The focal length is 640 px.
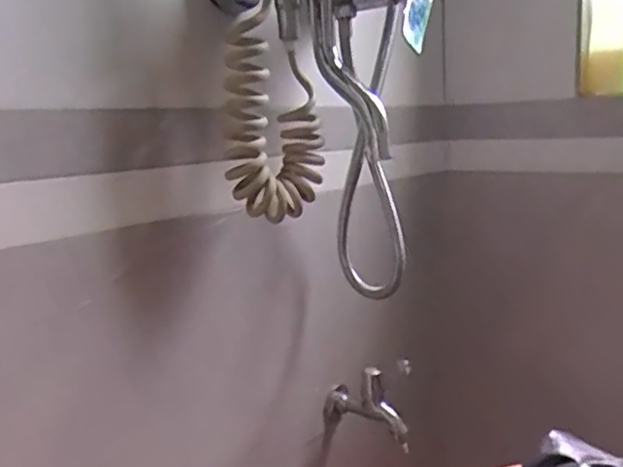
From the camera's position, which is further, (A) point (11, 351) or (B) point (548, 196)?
(B) point (548, 196)

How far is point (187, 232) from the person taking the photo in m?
0.605

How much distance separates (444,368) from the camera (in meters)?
0.976

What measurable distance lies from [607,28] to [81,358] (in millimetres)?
753

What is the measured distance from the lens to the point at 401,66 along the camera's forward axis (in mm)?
882

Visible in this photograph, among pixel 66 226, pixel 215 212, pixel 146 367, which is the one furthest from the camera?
pixel 215 212

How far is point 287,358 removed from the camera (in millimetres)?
733

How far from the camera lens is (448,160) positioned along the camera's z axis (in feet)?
3.114

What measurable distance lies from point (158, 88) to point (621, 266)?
67.4 cm

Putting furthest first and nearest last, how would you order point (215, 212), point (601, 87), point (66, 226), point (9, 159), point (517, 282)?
1. point (517, 282)
2. point (601, 87)
3. point (215, 212)
4. point (66, 226)
5. point (9, 159)

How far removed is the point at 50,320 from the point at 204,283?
0.173 m

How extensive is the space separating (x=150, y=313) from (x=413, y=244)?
492 millimetres

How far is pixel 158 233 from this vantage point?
576 mm

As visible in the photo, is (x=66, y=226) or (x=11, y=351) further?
(x=66, y=226)

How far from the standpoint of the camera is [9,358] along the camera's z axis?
464mm

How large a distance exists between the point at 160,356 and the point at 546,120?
62.4 cm

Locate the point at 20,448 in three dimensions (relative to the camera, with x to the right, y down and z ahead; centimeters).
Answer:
(-22.2, 16.4, 47.9)

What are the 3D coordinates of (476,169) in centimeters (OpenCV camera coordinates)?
(23.7, -9.2, 93.9)

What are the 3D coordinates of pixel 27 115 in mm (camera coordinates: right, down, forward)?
(-203, -84, 456)

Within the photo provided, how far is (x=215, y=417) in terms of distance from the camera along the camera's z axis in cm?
63.7

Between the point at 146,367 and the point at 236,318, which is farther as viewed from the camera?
the point at 236,318

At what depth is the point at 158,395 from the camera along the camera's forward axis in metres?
0.579

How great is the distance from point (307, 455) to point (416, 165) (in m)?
0.419
